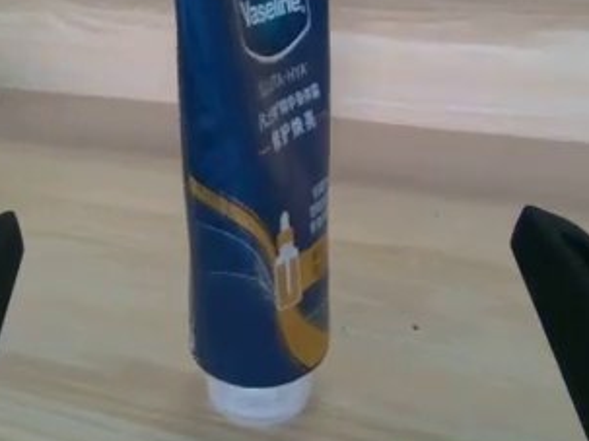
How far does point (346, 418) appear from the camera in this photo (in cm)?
27.5

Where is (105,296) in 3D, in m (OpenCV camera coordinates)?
(-0.105, 0.042, 0.347)

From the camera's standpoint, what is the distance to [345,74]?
1.837ft

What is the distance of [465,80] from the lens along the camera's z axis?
535 millimetres

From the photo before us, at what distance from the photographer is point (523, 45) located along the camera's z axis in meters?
0.509

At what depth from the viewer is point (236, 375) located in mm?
241

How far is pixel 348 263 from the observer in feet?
1.236

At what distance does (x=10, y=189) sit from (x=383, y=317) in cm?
30.2

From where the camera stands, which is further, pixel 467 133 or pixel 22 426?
pixel 467 133

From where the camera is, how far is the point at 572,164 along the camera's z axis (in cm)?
49.6

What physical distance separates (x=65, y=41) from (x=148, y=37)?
0.099 metres

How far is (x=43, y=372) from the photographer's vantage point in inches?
11.60

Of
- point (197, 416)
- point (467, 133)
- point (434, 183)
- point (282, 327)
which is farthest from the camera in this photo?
point (467, 133)

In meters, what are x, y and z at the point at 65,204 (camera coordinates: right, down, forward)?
(-0.164, -0.011, 0.444)

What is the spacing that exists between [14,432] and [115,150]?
1.016 feet

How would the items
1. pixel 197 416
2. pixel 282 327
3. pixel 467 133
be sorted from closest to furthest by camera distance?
pixel 282 327
pixel 197 416
pixel 467 133

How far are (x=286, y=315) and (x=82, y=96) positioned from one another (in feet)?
1.662

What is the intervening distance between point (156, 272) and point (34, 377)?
0.100m

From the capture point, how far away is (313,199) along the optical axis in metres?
0.231

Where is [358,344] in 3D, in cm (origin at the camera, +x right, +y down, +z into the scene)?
(3.1, 6.1, 31.6)

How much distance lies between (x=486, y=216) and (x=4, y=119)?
17.86 inches

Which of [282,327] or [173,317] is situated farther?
[173,317]

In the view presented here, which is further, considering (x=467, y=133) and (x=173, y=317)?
(x=467, y=133)
